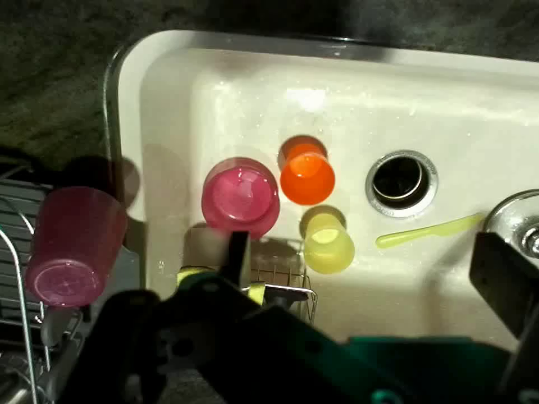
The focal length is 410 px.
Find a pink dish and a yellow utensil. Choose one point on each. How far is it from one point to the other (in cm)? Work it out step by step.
Pink dish: at (241, 194), depth ~ 65.9 cm
Yellow utensil: at (430, 232), depth ~ 68.0 cm
Difference in the image plane ~ 31.6 cm
Depth difference = 68.0 - 65.9 = 2.1 cm
Straight-line distance = sqrt(difference in the image plane**2 + depth difference**2) = sqrt(31.6**2 + 2.1**2) = 31.7 cm
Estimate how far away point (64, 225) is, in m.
0.343
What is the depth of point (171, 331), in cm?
11.1
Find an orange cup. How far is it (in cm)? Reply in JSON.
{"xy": [307, 178], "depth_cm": 58.0}
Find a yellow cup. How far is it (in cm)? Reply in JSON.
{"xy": [329, 247], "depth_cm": 60.9}
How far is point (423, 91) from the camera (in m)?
0.586
